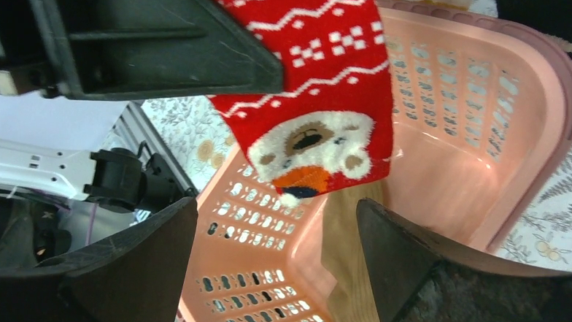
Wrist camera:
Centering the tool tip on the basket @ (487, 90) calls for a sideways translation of 6 inches to the right.
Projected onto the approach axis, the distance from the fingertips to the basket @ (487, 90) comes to 4 inches.
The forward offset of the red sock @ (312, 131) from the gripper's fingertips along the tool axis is 1 inch.
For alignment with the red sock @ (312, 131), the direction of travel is right.
